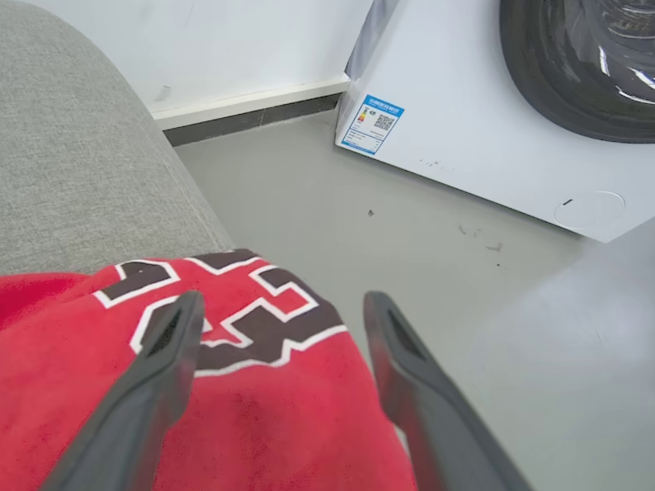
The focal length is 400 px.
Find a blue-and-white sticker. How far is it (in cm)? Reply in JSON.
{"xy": [374, 124], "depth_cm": 84.1}
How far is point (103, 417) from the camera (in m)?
0.07
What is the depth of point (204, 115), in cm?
67.3
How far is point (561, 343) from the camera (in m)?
0.82
